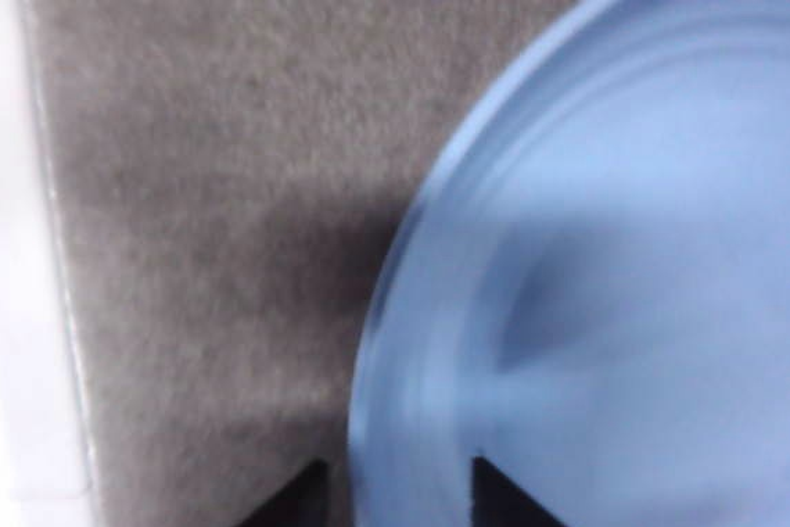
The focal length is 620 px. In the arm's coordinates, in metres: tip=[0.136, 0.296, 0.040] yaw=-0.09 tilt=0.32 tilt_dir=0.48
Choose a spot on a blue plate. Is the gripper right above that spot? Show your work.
Blue plate: pixel (600, 312)
Spot straight below the gripper: (377, 444)
Error right in the picture: about 0.052 m
Error up in the picture: about 0.030 m
Picture right, in the arm's axes = (cos(yaw), sin(yaw)) = (cos(-0.09), sin(-0.09)) = (0.996, -0.090)
Picture up, in the arm's axes = (-sin(yaw), cos(yaw)) = (0.090, 0.996)
Move = error right * picture right + error up * picture up = 0.052 * (0.996, -0.090) + 0.030 * (0.090, 0.996) = (0.054, 0.025) m
Goal = tip + move = (0.136, 0.296) + (0.054, 0.025) = (0.190, 0.321) m
Distance to move = sqrt(0.054^2 + 0.025^2) = 0.060 m
Lined up (within 0.02 m)? 0.060 >= 0.02, so no
